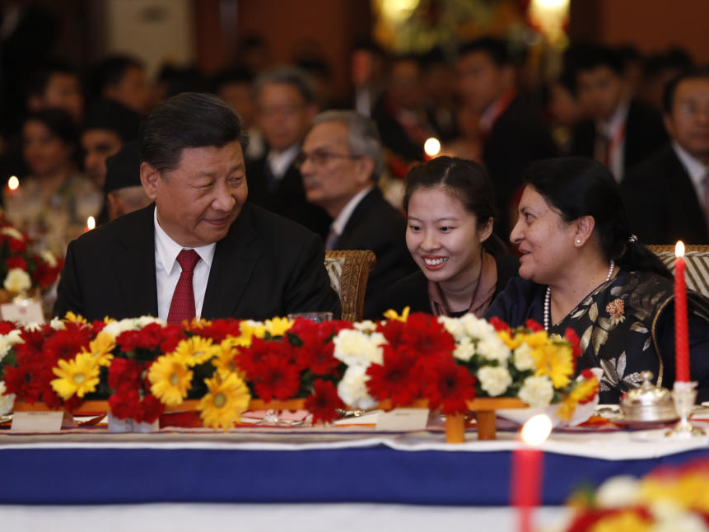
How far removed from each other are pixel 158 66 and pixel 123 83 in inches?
299

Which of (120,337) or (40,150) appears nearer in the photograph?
(120,337)

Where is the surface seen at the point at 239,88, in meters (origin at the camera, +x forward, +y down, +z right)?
(18.02, -1.39, -0.90)

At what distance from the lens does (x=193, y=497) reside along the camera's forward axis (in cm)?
435

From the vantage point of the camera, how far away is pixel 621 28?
2267 cm

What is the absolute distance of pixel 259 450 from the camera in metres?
4.38

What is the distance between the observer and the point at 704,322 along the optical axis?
20.4 ft

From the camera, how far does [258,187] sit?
12.3 m

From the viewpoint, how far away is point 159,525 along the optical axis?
4.28 metres

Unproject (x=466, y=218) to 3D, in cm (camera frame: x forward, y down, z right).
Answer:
(740, -15, 36)

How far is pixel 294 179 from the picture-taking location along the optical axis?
12.5m

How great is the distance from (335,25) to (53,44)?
560 centimetres

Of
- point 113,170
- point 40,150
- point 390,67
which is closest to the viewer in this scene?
point 113,170

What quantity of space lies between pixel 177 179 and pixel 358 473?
229cm

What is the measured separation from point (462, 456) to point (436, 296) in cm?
348

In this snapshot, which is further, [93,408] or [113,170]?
[113,170]

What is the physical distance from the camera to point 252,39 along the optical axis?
2255 cm

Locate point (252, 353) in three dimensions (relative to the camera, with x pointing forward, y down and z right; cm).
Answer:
(461, 18, -20)

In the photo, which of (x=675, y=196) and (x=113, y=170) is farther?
(x=675, y=196)

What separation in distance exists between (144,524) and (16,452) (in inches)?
14.7

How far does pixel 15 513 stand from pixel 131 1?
19309 mm

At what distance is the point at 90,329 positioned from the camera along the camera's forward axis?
4926mm

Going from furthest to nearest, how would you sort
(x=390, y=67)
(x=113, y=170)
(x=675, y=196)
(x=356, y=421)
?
1. (x=390, y=67)
2. (x=675, y=196)
3. (x=113, y=170)
4. (x=356, y=421)
